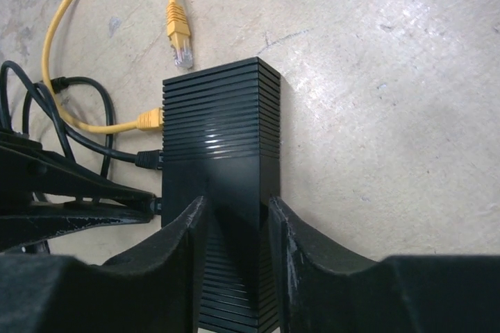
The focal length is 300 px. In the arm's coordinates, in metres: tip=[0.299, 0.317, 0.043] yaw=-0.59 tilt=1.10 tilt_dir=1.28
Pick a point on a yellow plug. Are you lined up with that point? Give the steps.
Yellow plug: pixel (178, 26)
Where the gripper would land if lowered straight down: (241, 224)
Error right in the picture: about -0.046 m
Error up in the picture: about 0.128 m
Picture right, in the arm's axes = (cos(yaw), sin(yaw)) = (cos(-0.59), sin(-0.59)) = (0.831, -0.556)
Picture up, in the arm's axes = (-sin(yaw), cos(yaw)) = (0.556, 0.831)
Move = error right * picture right + error up * picture up = -0.046 * (0.831, -0.556) + 0.128 * (0.556, 0.831) = (0.033, 0.132) m
Target = tip + move = (0.299, 0.317) + (0.033, 0.132) = (0.332, 0.449) m
Length of the move = sqrt(0.033^2 + 0.132^2) = 0.136 m
Lined up (within 0.02 m)? 0.136 >= 0.02, so no
